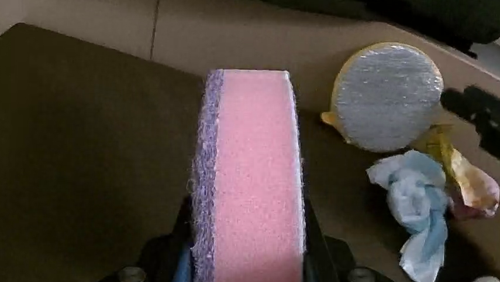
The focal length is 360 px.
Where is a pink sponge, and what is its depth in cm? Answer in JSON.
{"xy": [248, 226], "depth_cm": 8.4}
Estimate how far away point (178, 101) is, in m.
0.307
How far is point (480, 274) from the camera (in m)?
0.246
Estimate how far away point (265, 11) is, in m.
0.300
